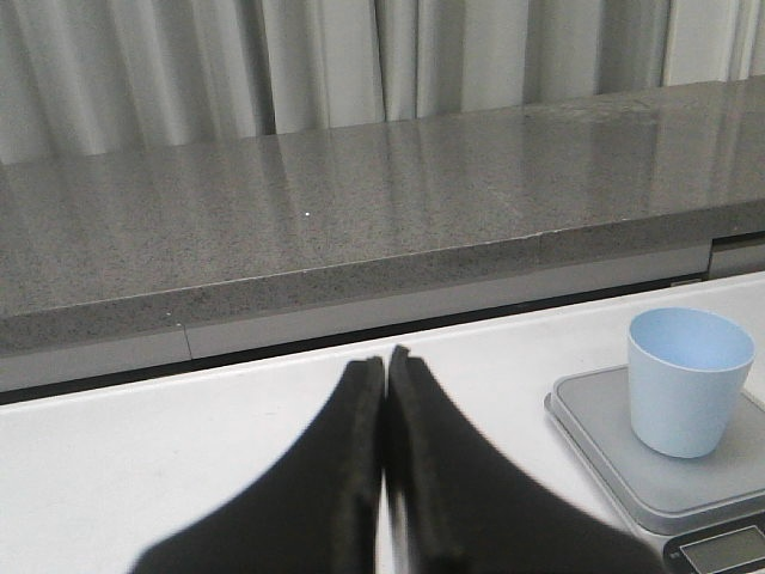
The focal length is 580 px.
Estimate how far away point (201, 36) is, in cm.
106.3
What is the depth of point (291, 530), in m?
0.06
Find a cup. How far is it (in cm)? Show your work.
Position in the image: (691, 355)
Opposite edges: (690, 309), (690, 457)
Size in pixels = 457 − 309 = 148 px
Real size ≈ 10.1 cm
Depth = focal length × real size ÷ size in pixels = 580 × 10.1 ÷ 148 = 39.6 cm
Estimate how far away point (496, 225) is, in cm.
64.1
